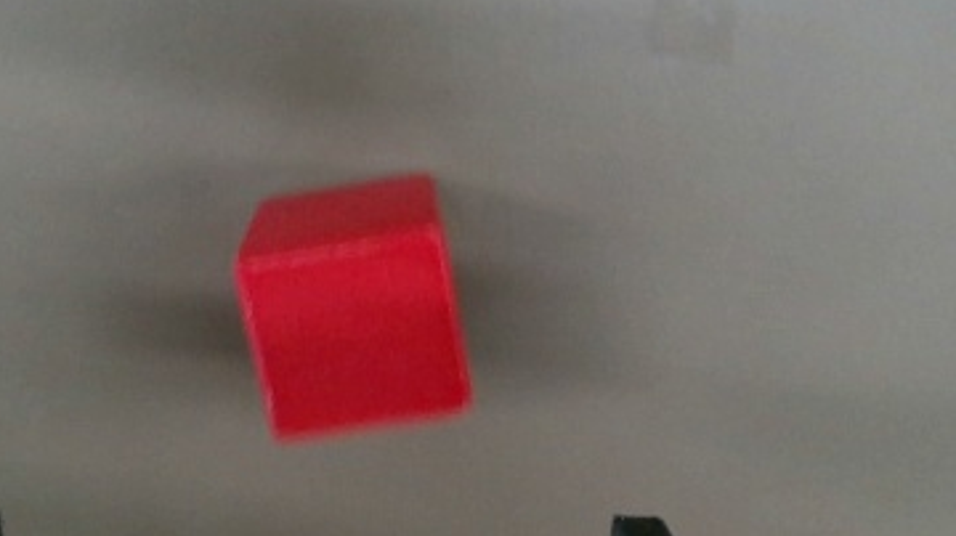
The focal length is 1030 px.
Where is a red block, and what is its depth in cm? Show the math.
Location: (346, 285)
Edges: (247, 326), (454, 290)
Size in the image = √((454 - 247)² + (326 - 290)²) = 210 px
Physical size ≈ 4.7 cm
Distance from the camera = focal length × physical size / size in the image = 1030 × 4.7 / 210 = 23.1 cm
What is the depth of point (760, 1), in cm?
26.8
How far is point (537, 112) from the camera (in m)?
0.28
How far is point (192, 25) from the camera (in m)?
0.27
